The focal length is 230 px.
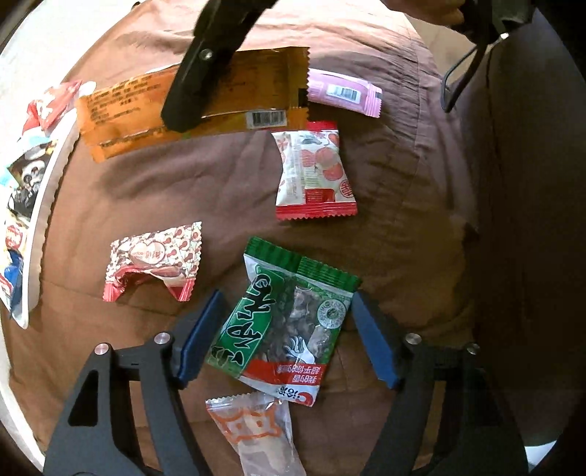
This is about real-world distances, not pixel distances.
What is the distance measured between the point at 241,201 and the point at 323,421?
0.14 metres

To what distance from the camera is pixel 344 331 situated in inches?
4.56

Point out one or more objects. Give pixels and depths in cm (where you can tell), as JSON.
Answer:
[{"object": "clear packet", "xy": [256, 432]}, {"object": "brown cloth", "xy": [385, 238], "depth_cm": 12.8}, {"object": "green snack packet", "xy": [282, 322], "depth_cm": 11.4}]

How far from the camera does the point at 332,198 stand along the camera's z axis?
12.9 cm

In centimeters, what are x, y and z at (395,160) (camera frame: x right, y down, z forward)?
(7.1, -5.8, 13.9)

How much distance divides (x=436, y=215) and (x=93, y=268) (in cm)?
23.9

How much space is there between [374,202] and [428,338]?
0.299 feet

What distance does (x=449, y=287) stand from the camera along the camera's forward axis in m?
0.12

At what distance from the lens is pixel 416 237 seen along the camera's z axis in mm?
128

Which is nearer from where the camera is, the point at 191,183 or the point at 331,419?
the point at 331,419

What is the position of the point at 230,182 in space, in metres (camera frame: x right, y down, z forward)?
(-0.036, -0.037, 0.130)

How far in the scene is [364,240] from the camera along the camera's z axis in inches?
5.04

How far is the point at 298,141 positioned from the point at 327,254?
7.3cm

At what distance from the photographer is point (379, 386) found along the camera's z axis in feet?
0.36

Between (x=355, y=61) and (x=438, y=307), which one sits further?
(x=355, y=61)

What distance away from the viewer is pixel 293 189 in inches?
5.10

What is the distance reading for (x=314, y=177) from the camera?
0.433 feet
